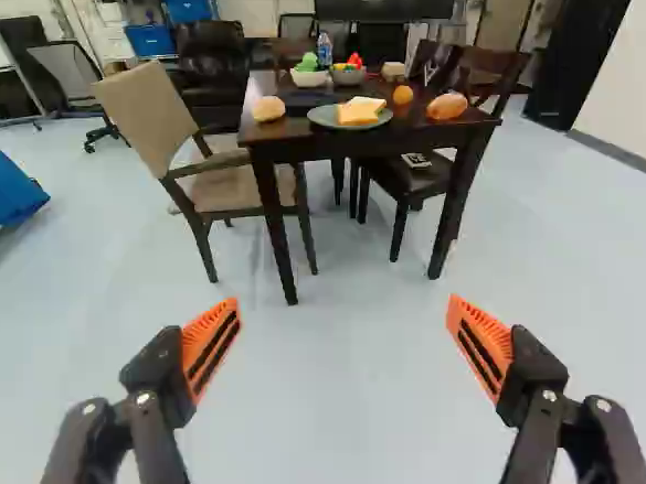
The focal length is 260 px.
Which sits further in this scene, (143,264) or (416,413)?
(143,264)

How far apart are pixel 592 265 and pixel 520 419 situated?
1.774 m

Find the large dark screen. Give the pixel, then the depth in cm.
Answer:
(387,7), 308.5 cm

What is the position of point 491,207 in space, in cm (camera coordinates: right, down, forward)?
(114.1, -23.2, 170.0)

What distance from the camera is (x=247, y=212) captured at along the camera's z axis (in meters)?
1.098

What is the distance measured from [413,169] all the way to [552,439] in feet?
4.053

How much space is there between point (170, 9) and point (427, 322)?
4171 mm

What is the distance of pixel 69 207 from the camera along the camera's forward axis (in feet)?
6.336

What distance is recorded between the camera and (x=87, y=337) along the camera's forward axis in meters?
1.120

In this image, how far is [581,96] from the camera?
262.9cm

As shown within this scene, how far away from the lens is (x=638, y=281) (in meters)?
1.156

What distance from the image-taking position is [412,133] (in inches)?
30.26

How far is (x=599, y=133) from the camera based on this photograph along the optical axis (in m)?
2.493

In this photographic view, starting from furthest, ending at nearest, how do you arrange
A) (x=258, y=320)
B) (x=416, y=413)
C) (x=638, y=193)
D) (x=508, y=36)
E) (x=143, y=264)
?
(x=508, y=36) → (x=638, y=193) → (x=143, y=264) → (x=258, y=320) → (x=416, y=413)

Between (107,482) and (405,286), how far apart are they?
1.237 metres

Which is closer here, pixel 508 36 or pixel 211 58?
pixel 211 58

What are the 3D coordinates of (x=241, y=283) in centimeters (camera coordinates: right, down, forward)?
(-39.0, 20.3, 129.8)

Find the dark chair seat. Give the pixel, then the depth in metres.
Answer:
(398, 176), 1.168 metres

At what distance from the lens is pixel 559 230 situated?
4.858ft

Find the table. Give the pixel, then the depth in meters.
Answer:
(345, 144), 0.759 meters
